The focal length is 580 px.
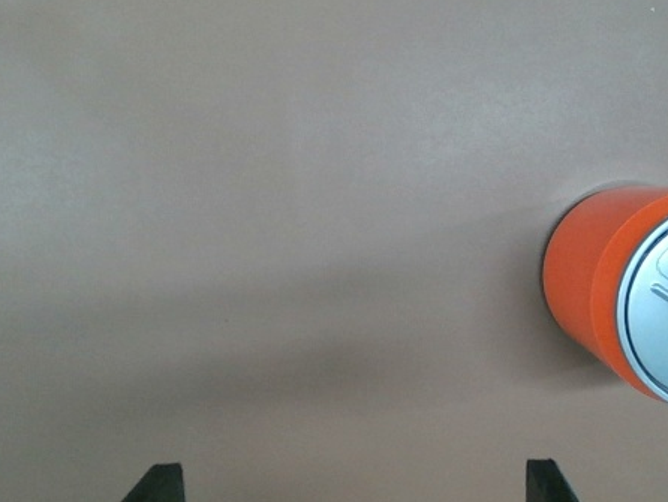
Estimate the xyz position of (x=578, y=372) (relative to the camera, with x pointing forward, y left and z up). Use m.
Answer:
(0.619, -0.273, -0.136)

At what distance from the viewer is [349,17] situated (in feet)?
1.983

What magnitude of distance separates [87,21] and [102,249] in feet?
0.792

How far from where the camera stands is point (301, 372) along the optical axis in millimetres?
657

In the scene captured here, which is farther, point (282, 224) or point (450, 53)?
point (282, 224)

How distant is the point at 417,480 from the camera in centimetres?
65.6

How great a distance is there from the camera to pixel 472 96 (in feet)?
1.964

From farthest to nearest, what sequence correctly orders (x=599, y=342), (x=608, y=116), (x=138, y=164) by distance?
(x=138, y=164)
(x=608, y=116)
(x=599, y=342)

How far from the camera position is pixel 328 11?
1.990ft

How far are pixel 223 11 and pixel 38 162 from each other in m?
0.261

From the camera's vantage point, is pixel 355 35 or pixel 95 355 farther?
pixel 95 355

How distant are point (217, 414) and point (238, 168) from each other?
0.915 feet

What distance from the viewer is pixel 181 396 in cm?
67.7

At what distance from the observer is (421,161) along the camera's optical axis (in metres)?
0.613

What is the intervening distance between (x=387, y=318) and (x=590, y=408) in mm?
252

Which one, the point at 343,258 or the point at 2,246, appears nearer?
the point at 343,258

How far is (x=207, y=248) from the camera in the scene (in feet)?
2.140

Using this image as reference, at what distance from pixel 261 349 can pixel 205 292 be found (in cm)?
8.8

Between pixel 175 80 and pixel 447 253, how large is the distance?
1.124ft

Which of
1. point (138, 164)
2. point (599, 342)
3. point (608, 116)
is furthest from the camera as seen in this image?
point (138, 164)

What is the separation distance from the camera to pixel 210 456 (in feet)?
2.236

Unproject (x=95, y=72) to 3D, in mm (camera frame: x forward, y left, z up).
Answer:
(644, 252, 189)

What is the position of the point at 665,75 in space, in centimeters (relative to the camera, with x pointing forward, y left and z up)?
(57.2, -34.6, 18.4)
